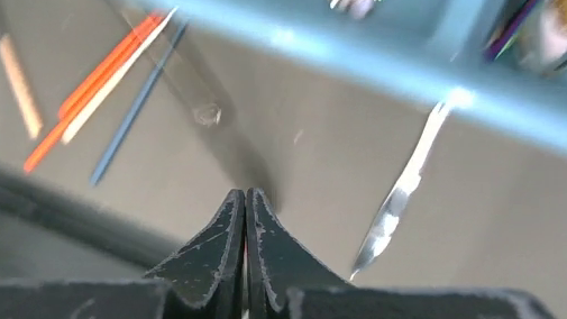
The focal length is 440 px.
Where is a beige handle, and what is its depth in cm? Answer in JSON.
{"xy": [6, 49], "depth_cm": 35.9}
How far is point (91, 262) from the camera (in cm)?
39.2
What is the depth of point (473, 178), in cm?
31.7
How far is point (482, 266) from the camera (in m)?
0.33
